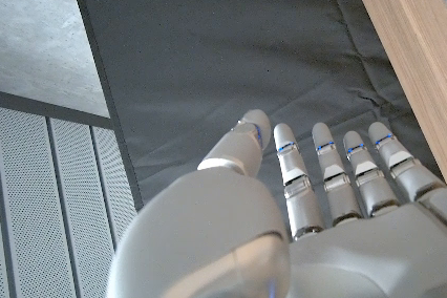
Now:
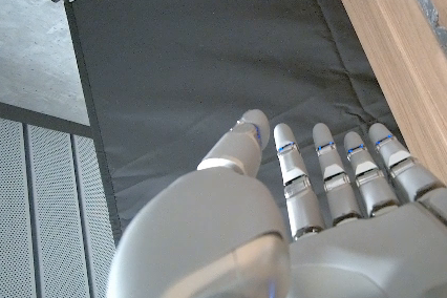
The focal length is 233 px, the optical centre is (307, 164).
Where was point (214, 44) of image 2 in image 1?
[225, 32]
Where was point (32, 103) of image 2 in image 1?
[52, 97]
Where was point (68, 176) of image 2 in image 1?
[92, 166]
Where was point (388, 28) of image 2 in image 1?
[403, 10]
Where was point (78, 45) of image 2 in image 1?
[92, 38]
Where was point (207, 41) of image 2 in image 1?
[217, 29]
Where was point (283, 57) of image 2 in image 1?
[294, 42]
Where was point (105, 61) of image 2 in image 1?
[120, 53]
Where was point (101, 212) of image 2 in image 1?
[126, 200]
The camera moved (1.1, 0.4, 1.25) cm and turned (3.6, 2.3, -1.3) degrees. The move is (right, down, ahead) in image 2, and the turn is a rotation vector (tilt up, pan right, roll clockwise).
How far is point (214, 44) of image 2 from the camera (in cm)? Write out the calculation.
In image 1: (225, 32)
Lens distortion: small, but non-square pixels can throw off triangulation
Depth ≈ 65.4 cm
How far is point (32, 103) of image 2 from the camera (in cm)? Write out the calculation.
In image 1: (52, 97)
Lens distortion: small, but non-square pixels can throw off triangulation
Depth ≈ 115.7 cm
